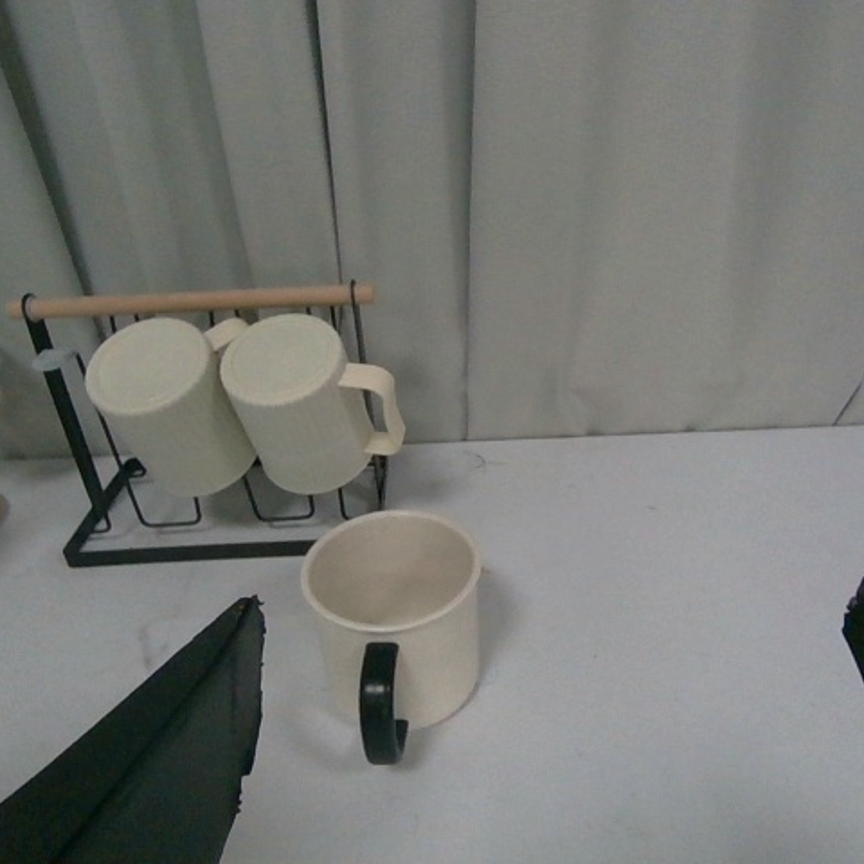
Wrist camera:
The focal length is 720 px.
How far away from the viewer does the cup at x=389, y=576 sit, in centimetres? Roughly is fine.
44 centimetres
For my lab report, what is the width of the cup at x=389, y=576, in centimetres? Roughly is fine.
8 centimetres
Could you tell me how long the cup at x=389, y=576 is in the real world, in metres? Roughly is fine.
0.12 metres
